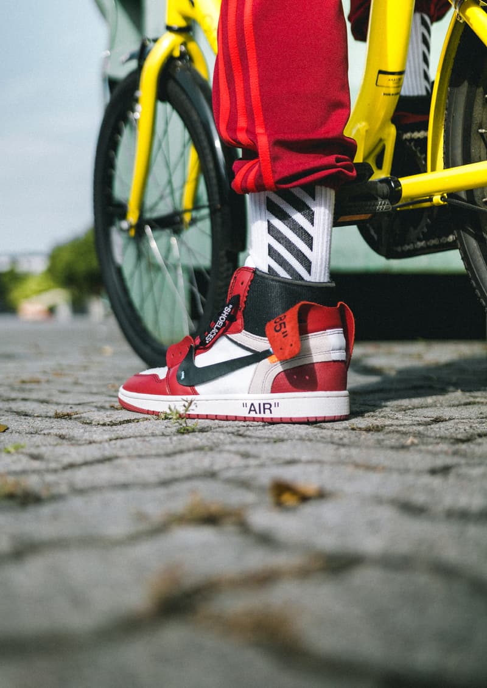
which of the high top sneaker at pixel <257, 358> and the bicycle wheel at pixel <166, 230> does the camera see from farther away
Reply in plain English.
Given the high top sneaker at pixel <257, 358> and the bicycle wheel at pixel <166, 230>, the farther one from the lens is the bicycle wheel.
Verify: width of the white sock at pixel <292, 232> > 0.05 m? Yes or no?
yes
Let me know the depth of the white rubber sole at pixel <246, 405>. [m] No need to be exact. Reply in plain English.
Looking through the camera, the white rubber sole at pixel <246, 405> is about 1.42 m away.
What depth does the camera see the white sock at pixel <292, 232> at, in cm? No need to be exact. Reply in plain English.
The distance from the camera to the white sock at pixel <292, 232> is 143 cm.
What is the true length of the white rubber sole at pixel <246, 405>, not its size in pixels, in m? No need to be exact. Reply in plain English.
Taking its longest dimension, the white rubber sole at pixel <246, 405> measures about 0.31 m.
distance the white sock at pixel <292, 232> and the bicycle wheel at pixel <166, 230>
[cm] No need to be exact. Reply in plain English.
The segment joining the white sock at pixel <292, 232> and the bicycle wheel at pixel <166, 230> has a length of 57 cm.
